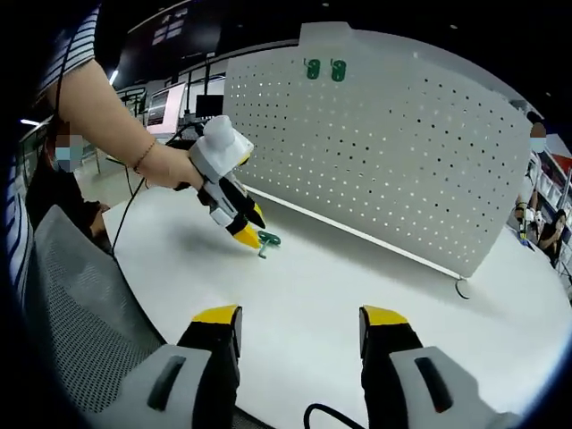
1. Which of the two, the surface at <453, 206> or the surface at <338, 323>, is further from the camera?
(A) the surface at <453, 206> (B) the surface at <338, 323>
A
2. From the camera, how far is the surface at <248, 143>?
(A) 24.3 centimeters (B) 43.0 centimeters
A
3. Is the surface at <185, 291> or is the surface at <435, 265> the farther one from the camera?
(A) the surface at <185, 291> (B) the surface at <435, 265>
B
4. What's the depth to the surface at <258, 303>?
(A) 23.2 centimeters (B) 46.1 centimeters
A
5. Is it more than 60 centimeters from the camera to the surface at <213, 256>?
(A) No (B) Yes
A
